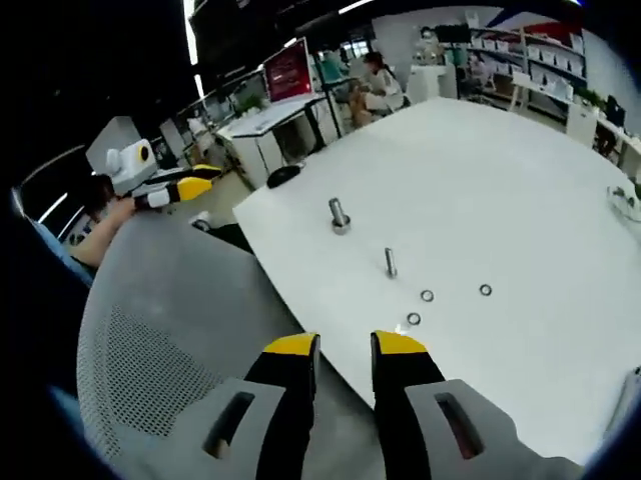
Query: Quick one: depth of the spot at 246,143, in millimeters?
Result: Estimated at 2020 millimeters.
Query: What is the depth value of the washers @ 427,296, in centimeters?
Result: About 26.5 centimeters.
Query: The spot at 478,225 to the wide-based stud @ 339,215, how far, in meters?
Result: My estimate is 0.253 meters.
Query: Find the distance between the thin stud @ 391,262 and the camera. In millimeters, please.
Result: It's roughly 277 millimeters from the lens.
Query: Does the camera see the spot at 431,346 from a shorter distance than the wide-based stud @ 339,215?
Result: Yes.
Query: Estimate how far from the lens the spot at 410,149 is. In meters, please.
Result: It's about 0.542 meters away.
